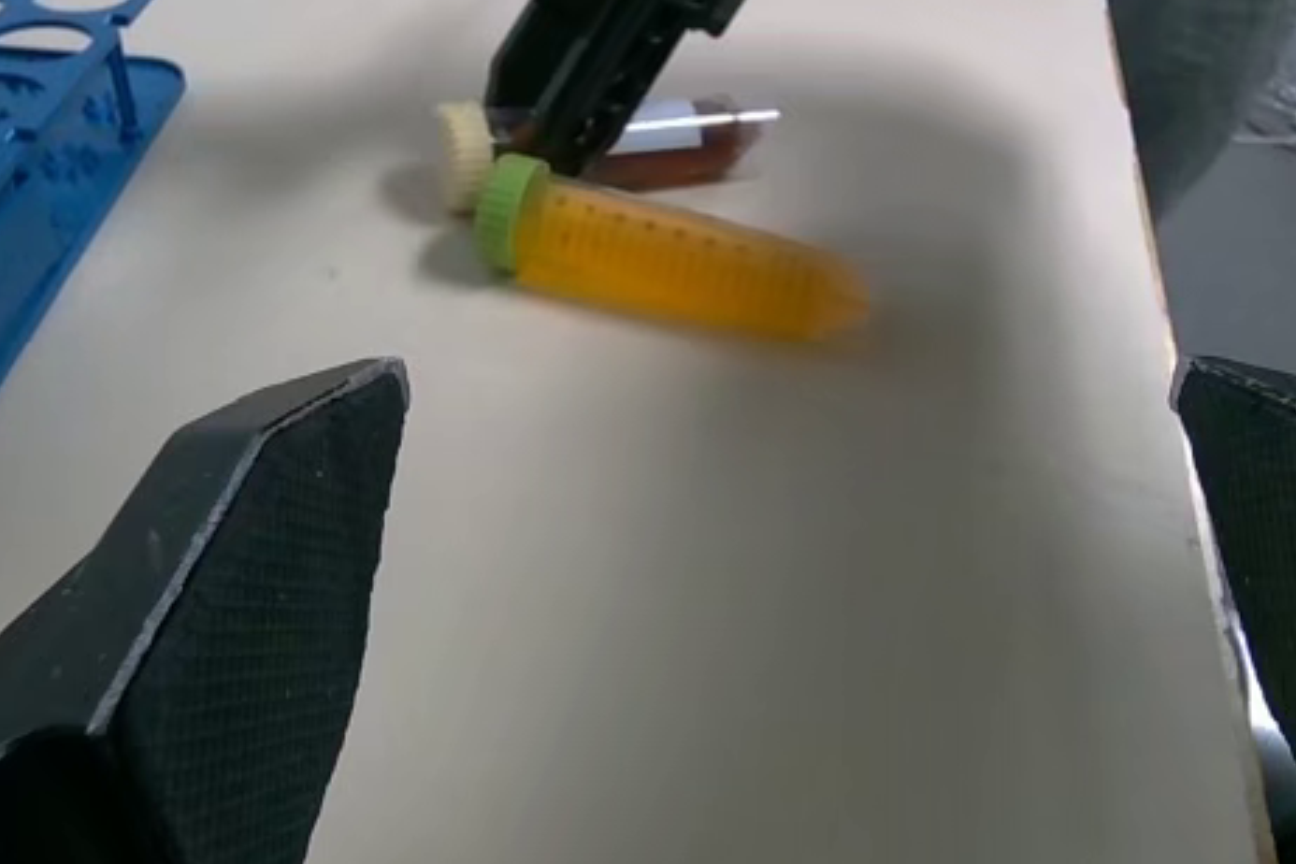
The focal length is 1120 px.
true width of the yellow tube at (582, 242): 32 mm
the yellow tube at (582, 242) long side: 109 mm
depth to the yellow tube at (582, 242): 311 mm
